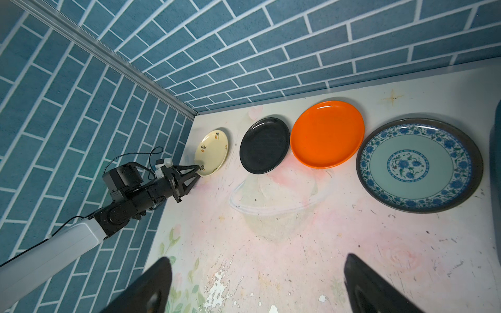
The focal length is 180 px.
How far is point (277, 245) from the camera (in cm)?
37.9
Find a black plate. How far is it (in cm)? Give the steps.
Position in the image: (267, 138)
Endpoints: (243, 166), (285, 124)
Apparent span = sqrt((285 - 243)^2 + (166 - 124)^2) = 59 px
Real span ≈ 15.0 cm
Distance = focal length * real span / apparent span = 180 * 15.0 / 59 = 45.8 cm
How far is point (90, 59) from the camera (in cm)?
51.1
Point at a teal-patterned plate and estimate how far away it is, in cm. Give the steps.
Position in the image: (420, 164)
Endpoints: (418, 212), (421, 118)
Apparent span = sqrt((421 - 418)^2 + (212 - 118)^2) = 94 px
Real span ≈ 14.7 cm
Distance = focal length * real span / apparent span = 180 * 14.7 / 94 = 28.1 cm
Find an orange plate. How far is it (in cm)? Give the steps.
Position in the image: (327, 132)
Endpoints: (313, 106), (341, 162)
Apparent span = sqrt((341 - 313)^2 + (162 - 106)^2) = 63 px
Real span ≈ 14.3 cm
Distance = focal length * real span / apparent span = 180 * 14.3 / 63 = 40.9 cm
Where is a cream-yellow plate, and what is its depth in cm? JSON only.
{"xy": [211, 152], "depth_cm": 59.8}
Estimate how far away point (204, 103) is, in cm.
69.2
